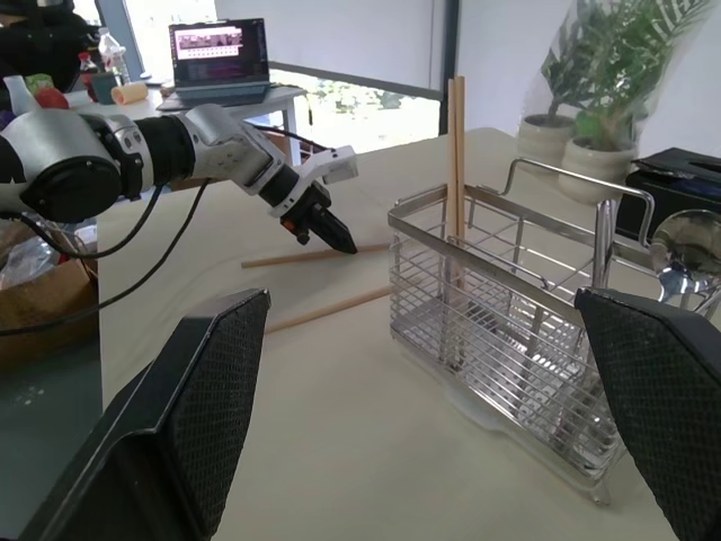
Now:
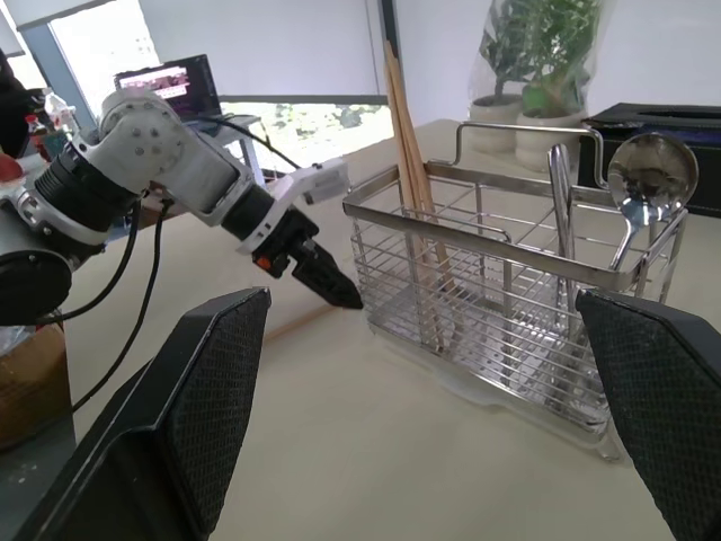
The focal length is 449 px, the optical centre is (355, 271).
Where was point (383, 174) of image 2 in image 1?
[431, 191]
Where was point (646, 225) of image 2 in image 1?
[680, 293]
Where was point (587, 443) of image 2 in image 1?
[582, 485]
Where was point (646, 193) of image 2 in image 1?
[688, 267]
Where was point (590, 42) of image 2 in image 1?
[656, 82]
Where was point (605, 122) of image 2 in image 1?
[655, 167]
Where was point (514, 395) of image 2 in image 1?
[519, 425]
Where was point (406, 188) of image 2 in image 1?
[451, 210]
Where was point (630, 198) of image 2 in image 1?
[670, 268]
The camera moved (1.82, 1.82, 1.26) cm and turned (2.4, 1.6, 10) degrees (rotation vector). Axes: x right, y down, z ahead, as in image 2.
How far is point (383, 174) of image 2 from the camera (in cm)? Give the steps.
Match in image 1: (431, 191)
Lens distortion: small
With the camera's turn undone = (431, 191) rotated by (-2.4, -1.6, -10) degrees = (405, 200)
Disparity in y = 200 − 174 = 26 px
Pixels from centre = 200 − 271 = -71 px
Depth = (focal length × move down − pixels from centre × move ahead) / disparity = (449 × 1.82 − (-71) × 1.26) / 26 = (817.18 − (-89.46)) / 26 = 906.64 / 26 = 34.9 cm
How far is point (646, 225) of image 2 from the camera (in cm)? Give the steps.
Match in image 1: (680, 293)
Lens distortion: small
With the camera's turn undone = (680, 293) rotated by (-2.4, -1.6, -10) degrees = (662, 257)
Disparity in y = 257 − 225 = 32 px
Pixels from centre = 257 − 271 = -14 px
Depth = (focal length × move down − pixels from centre × move ahead) / disparity = (449 × 1.82 − (-14) × 1.26) / 32 = (817.18 − (-17.64)) / 32 = 834.82 / 32 = 26.1 cm
